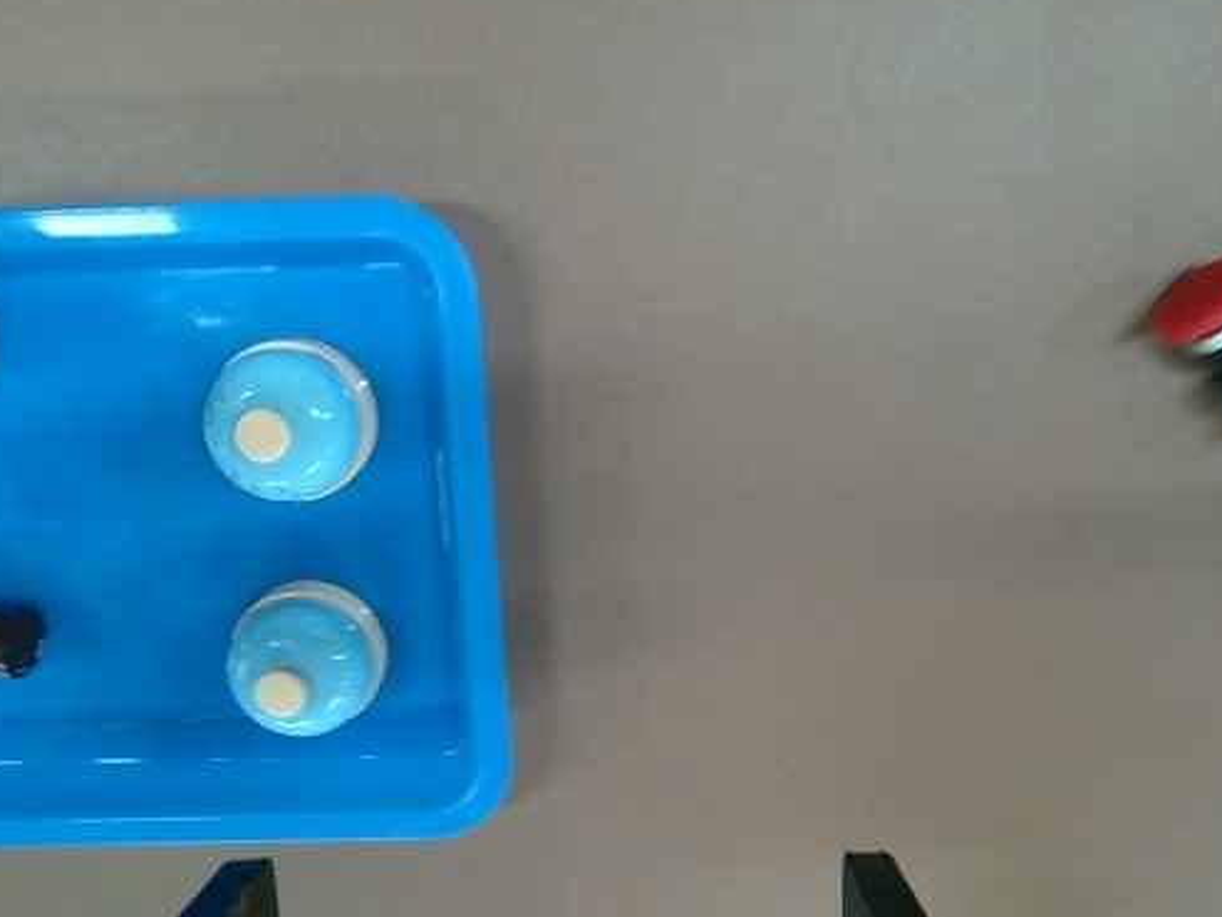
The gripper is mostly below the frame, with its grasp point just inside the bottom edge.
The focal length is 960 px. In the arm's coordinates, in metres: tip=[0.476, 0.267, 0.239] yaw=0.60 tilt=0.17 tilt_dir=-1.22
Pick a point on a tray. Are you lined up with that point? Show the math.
Tray: pixel (53, 482)
Where the gripper would land: (615, 503)
Gap right in the image ≈ -0.234 m
Gap up in the image ≈ 0.012 m
Image right, in the arm's axes = (cos(yaw), sin(yaw)) = (cos(0.60), sin(0.60)) = (0.825, 0.565)
Image up, in the arm's axes = (-sin(yaw), cos(yaw)) = (-0.565, 0.825)
Move = gap right × image right + gap up × image up = -0.234 × (0.825, 0.565) + 0.012 × (-0.565, 0.825) = (-0.200, -0.122) m
Goal = tip + move = (0.476, 0.267) + (-0.200, -0.122) = (0.276, 0.145) m
Distance to move = √((-0.200)² + (-0.122)²) = 0.234 m
Lined up (within 0.02 m)? 0.234 ≥ 0.02, so no
